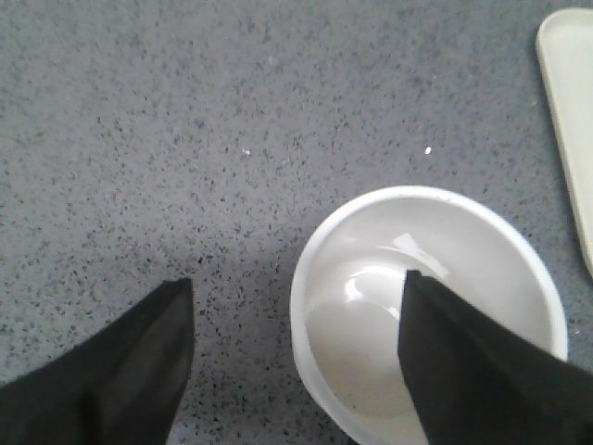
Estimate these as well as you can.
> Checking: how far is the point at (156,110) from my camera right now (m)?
0.28 m
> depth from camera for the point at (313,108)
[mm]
289 mm
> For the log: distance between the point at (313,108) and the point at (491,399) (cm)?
23 cm
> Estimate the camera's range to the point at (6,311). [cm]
23 cm
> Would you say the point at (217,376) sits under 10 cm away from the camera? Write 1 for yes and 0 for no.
0
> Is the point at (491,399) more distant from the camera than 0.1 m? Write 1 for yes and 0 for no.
0
